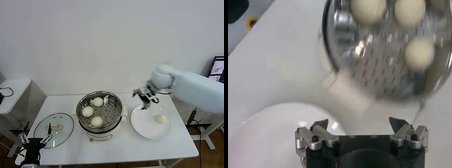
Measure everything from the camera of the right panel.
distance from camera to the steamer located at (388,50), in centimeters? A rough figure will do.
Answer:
Looks like 35 centimeters.
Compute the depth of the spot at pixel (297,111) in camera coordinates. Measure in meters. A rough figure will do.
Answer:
It's about 0.42 meters away.
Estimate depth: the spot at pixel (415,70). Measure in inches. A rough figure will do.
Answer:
Estimated at 14 inches.
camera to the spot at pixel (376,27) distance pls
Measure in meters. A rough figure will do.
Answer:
Its depth is about 0.34 meters.
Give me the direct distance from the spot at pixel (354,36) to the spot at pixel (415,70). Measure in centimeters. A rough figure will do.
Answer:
Around 17 centimeters.
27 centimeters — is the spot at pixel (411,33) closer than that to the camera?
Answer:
No.
